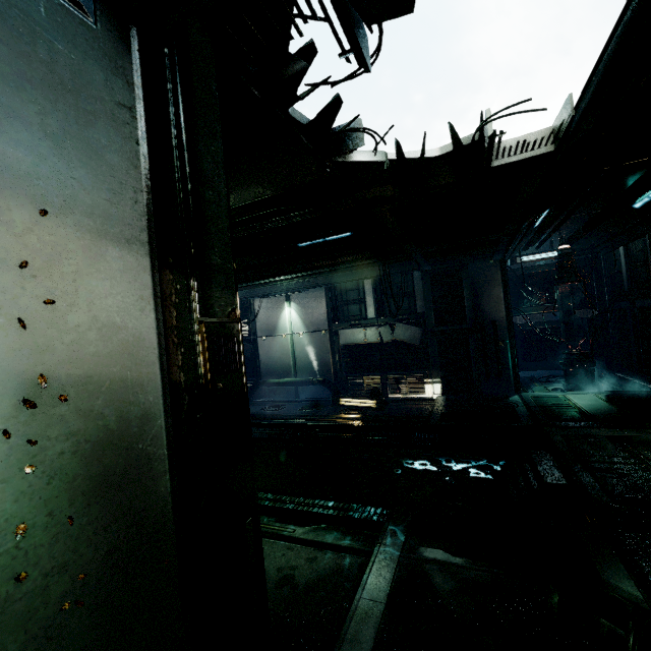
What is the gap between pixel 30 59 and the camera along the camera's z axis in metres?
0.95

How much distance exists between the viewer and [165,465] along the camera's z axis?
122 centimetres

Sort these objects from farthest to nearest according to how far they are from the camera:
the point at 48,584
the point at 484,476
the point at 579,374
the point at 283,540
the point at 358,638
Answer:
the point at 579,374 > the point at 484,476 > the point at 283,540 > the point at 358,638 > the point at 48,584

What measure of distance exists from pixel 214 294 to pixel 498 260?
35.6 feet

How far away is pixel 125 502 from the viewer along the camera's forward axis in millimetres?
1075

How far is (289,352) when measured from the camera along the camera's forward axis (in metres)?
13.5

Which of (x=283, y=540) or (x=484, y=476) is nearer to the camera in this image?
(x=283, y=540)

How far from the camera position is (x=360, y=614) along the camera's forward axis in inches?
112

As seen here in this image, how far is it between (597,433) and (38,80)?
8.63m

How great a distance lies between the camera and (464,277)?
34.5 feet

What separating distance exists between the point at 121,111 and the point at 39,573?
149cm

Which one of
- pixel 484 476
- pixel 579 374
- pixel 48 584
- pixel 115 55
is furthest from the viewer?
pixel 579 374

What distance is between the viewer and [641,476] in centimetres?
462

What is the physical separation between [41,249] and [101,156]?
0.41 m

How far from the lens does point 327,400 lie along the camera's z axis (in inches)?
487

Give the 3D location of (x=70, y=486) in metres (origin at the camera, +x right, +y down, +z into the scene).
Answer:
(-0.73, 0.46, 0.94)

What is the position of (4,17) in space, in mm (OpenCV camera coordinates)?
(-895, -858, 908)

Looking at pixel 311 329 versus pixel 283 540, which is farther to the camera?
pixel 311 329

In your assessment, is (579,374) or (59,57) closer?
(59,57)

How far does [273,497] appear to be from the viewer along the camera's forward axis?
525 centimetres

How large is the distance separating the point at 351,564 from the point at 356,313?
30.3 feet

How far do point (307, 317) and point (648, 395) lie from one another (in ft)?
34.4

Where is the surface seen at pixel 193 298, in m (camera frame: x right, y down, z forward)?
(-0.58, -0.12, 1.43)
